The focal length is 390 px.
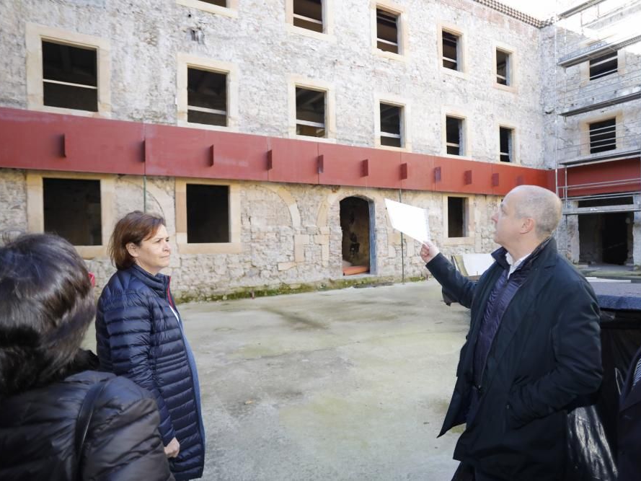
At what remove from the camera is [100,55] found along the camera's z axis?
8.22 m

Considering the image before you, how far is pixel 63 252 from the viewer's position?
98 centimetres

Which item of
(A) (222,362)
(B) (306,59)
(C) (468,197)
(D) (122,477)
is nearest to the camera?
(D) (122,477)

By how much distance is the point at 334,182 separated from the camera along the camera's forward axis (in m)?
10.5

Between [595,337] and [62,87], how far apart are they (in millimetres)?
15911

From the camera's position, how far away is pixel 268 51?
9.86 m

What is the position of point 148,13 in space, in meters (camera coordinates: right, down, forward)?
(-3.72, -4.93, 8.64)

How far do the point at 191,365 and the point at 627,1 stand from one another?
56.8ft

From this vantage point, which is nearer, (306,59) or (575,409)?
(575,409)

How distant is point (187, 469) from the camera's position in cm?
186

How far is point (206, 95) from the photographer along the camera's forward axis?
44.9ft

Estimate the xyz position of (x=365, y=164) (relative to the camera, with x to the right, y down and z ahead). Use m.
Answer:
(1.24, -2.12, 10.92)

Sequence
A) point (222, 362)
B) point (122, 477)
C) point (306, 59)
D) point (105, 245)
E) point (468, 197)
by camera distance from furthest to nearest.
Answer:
point (468, 197), point (306, 59), point (105, 245), point (222, 362), point (122, 477)

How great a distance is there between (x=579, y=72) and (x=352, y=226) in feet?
32.4

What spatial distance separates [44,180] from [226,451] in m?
13.3

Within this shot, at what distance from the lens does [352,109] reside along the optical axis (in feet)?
36.2

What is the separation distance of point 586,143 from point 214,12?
13.0m

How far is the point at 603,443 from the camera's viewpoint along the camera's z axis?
190cm

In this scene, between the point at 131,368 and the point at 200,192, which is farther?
the point at 200,192

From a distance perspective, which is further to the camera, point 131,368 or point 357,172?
point 357,172

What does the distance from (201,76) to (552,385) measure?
12.5m

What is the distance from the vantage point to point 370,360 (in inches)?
180

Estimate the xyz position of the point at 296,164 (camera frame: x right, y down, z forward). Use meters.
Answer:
(-0.60, -1.92, 10.03)
